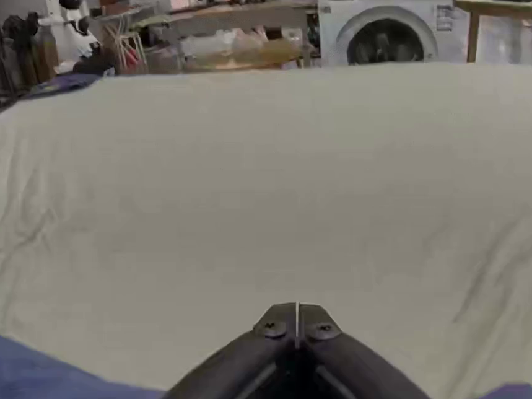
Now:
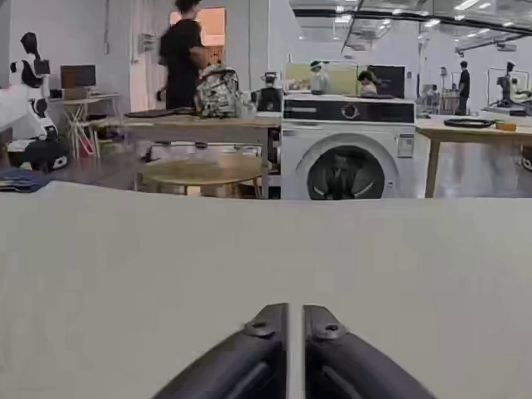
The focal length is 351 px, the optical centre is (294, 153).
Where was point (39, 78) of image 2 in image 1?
[77, 0]
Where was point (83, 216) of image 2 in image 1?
[130, 98]
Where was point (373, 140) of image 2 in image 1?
[411, 13]
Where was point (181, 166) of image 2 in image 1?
[223, 55]
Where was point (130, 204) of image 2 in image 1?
[173, 83]
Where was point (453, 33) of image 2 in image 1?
out of view
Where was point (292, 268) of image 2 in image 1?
[320, 115]
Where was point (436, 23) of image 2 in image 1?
out of view
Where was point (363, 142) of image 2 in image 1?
[400, 14]
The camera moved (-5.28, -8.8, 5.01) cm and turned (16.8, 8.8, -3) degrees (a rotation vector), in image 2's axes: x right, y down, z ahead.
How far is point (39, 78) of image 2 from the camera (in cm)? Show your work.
Same point in image 1: (77, 0)
Lens distortion: too large to triangulate
Estimated depth ≈ 319.3 cm
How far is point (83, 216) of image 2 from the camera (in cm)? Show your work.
Same point in image 1: (130, 98)
Lens distortion: too large to triangulate
Estimated depth ≈ 82.8 cm
